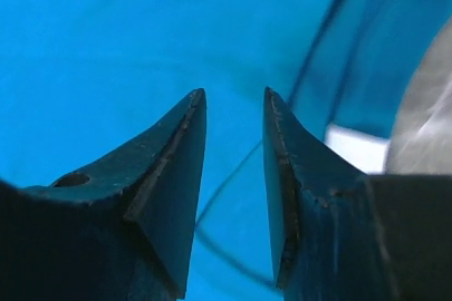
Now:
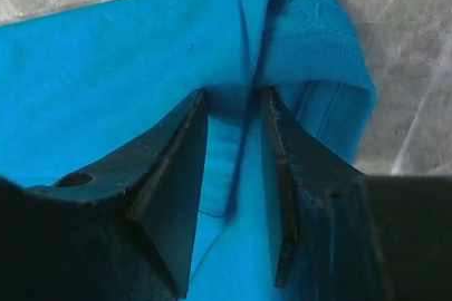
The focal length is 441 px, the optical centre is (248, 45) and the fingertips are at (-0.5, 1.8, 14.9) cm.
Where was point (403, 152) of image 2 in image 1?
out of view
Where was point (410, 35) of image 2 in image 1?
out of view
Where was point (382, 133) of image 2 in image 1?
[447, 45]
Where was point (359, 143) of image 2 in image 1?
[425, 53]
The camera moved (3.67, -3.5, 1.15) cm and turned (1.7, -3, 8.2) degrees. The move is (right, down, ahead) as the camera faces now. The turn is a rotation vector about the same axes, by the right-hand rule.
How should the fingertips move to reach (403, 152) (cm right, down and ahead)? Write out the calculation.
Match in image 1: out of view, so can't triangulate
Depth by eye ≈ 14.3 cm
Right of the camera = (x − centre x) × depth ÷ focal length = (403 − 248) × 14.3 ÷ 441 = 5.0 cm
Down from the camera = (y − centre y) × depth ÷ focal length = (152 − 45) × 14.3 ÷ 441 = 3.5 cm
From the fingertips = (right, down, depth) − fingertips = (5.0, 3.5, 14.3) − (-0.5, 1.8, 14.9) = (5.5, 1.7, -0.6) cm
Between the fingers? no
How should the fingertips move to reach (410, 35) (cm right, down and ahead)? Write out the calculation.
Match in image 1: out of view, so can't triangulate
Depth by eye ≈ 13.1 cm
Right of the camera = (x − centre x) × depth ÷ focal length = (410 − 248) × 13.1 ÷ 441 = 4.8 cm
Down from the camera = (y − centre y) × depth ÷ focal length = (35 − 45) × 13.1 ÷ 441 = -0.3 cm
From the fingertips = (right, down, depth) − fingertips = (4.8, -0.3, 13.1) − (-0.5, 1.8, 14.9) = (5.3, -2.1, -1.8) cm
Between the fingers? no
